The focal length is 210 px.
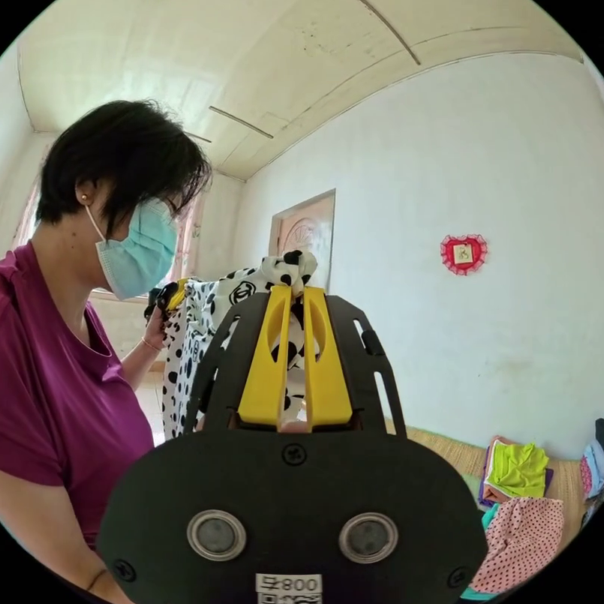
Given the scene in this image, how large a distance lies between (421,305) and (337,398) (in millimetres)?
1246

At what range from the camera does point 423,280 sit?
1.107 m

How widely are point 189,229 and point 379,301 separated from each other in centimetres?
271.1

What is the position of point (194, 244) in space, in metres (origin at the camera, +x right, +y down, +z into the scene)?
(-1.548, -0.813, 2.719)

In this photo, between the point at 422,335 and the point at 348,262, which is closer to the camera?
the point at 422,335

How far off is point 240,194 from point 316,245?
2.102 m

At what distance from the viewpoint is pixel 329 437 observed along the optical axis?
50 millimetres

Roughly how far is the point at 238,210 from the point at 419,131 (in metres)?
2.809

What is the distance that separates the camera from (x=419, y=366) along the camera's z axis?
1.082 metres

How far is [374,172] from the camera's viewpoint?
135.8cm

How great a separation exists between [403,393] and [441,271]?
0.750 meters

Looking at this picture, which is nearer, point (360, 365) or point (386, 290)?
point (360, 365)

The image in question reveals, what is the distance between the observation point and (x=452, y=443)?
0.803 m

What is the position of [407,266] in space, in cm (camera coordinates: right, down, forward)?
(65.0, -21.0, 118.4)

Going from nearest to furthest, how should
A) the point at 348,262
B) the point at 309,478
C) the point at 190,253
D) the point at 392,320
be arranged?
the point at 309,478, the point at 392,320, the point at 348,262, the point at 190,253

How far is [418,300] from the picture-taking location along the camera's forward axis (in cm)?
112.6

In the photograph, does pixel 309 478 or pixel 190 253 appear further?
pixel 190 253

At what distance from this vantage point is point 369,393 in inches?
2.62

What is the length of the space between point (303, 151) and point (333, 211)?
1.022 m

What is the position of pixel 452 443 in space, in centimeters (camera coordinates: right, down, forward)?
(80.3, 75.9, 80.6)

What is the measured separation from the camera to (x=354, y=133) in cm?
148.2

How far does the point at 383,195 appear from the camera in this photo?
1.305 meters

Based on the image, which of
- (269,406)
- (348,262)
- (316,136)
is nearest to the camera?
(269,406)
